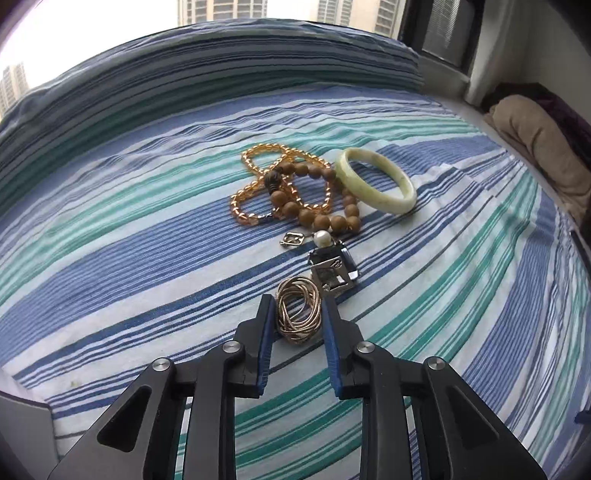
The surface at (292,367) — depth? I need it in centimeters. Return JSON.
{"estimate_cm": 10.9}
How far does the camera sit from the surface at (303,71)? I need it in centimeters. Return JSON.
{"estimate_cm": 34.0}
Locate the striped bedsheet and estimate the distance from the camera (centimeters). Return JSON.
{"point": [108, 227], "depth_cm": 14.8}
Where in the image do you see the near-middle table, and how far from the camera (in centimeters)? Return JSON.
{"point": null, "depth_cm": null}
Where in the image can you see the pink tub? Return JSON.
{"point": null}
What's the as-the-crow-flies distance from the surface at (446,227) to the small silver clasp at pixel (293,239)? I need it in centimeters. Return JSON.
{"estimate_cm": 13.9}
